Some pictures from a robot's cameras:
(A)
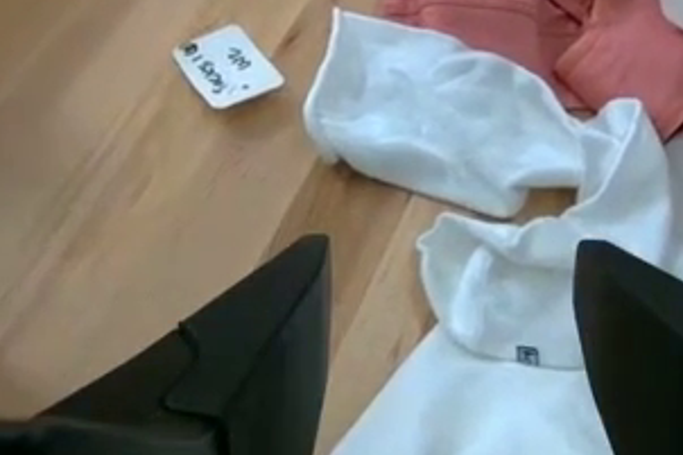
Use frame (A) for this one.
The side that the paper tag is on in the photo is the left.
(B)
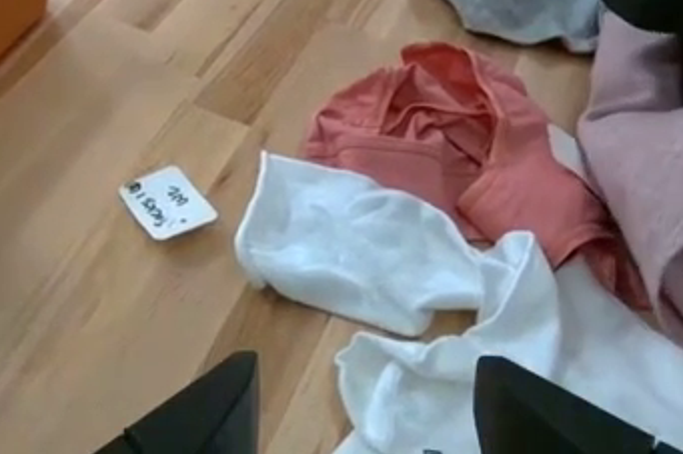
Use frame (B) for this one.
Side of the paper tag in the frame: left.
